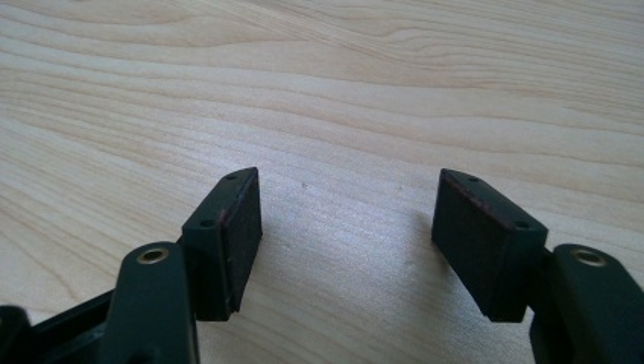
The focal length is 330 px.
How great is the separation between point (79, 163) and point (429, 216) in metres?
0.133

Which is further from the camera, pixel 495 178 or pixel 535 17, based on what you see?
pixel 535 17

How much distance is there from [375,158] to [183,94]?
86 millimetres

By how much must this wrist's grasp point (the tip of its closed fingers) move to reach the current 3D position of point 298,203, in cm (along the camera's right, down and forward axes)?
(-1.7, 0.1, 0.5)

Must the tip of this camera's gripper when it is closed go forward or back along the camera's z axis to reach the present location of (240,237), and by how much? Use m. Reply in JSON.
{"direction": "back", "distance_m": 0.035}

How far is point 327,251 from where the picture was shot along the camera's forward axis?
0.359 feet

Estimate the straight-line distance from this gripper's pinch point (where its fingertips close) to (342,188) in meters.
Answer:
0.009

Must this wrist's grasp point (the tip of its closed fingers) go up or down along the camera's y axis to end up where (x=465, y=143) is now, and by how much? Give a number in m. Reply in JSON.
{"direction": "up", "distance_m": 0.022}

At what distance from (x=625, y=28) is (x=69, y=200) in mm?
258

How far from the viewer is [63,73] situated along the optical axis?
0.148 meters

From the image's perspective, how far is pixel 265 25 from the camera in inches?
6.36

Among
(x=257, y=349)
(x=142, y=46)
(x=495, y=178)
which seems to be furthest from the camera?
(x=142, y=46)

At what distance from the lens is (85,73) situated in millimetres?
147

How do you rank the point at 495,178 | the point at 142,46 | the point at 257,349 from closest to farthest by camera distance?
the point at 257,349 → the point at 495,178 → the point at 142,46

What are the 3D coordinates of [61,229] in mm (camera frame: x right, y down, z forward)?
(-90, 17, 114)

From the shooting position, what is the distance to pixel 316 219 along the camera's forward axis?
0.115 meters

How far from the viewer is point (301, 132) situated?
0.432 ft

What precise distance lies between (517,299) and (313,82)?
0.362 ft

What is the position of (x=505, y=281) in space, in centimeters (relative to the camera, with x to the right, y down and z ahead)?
(3.9, 2.1, 6.9)

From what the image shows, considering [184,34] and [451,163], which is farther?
[184,34]

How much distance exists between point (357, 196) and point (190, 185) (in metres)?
0.061

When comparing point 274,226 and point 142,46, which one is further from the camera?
point 142,46

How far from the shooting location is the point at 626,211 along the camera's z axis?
0.116 meters

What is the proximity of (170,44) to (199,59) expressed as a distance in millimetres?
19

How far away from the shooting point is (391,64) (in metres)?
0.149

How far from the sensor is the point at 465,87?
0.143m

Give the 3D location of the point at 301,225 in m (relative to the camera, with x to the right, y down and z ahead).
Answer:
(-0.007, 0.015, 0.114)
